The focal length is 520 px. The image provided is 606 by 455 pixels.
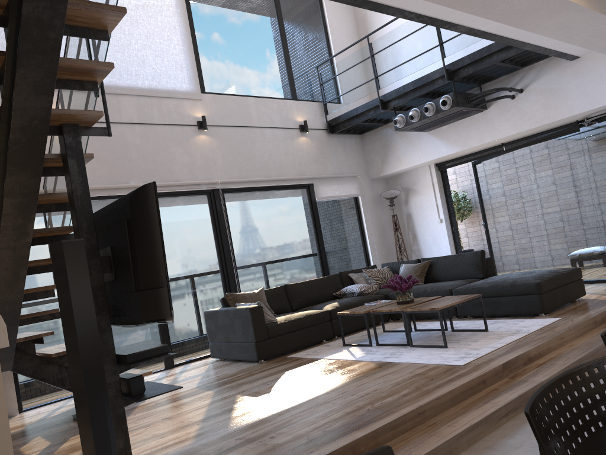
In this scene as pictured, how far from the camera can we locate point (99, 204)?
5.80 m

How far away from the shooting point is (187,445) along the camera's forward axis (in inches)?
122

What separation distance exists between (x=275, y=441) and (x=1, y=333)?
174 cm

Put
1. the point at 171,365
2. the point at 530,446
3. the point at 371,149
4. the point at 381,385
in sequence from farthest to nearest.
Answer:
the point at 371,149
the point at 171,365
the point at 381,385
the point at 530,446

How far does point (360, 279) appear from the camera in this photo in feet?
23.5

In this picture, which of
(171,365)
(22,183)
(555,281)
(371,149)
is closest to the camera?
(22,183)

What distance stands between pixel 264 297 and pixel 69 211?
8.88 feet

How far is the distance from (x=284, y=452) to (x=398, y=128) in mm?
5300

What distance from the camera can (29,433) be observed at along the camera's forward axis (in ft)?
13.5

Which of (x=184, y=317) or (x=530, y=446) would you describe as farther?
(x=184, y=317)

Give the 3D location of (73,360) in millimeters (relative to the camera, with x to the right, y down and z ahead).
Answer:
(-904, 491, 2063)

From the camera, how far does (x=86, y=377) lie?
2.03 meters

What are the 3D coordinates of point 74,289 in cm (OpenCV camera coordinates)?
(-89, 21, 205)

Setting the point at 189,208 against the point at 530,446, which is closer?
the point at 530,446

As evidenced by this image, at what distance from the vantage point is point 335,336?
19.9 feet

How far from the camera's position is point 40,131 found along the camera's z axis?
2728 millimetres

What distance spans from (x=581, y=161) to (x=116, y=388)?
245 inches

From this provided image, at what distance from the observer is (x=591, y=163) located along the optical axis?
21.7 ft

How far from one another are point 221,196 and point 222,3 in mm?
2755

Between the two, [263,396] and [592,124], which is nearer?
[263,396]

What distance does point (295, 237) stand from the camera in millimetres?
7522

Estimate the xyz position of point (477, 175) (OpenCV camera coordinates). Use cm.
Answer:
(283, -97, 848)

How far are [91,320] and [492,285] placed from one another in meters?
4.45
